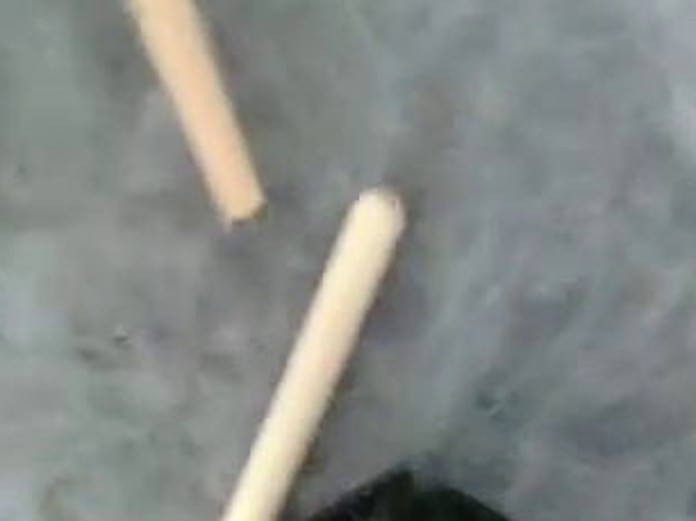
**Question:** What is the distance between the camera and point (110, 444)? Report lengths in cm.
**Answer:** I'd say 12.5 centimetres.

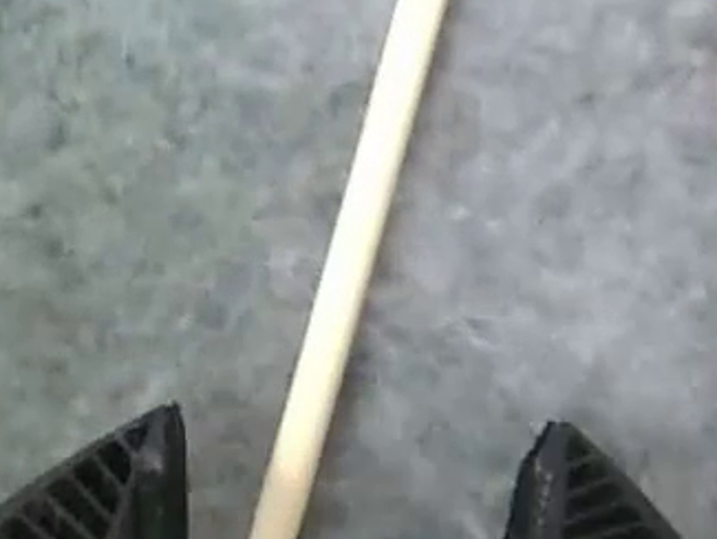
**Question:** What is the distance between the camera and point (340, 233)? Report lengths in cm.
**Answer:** I'd say 12.8 centimetres.

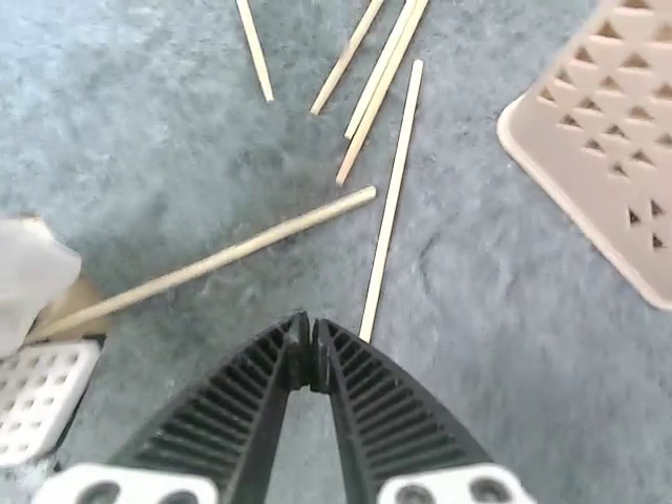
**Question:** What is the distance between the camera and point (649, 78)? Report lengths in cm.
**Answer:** I'd say 17.6 centimetres.

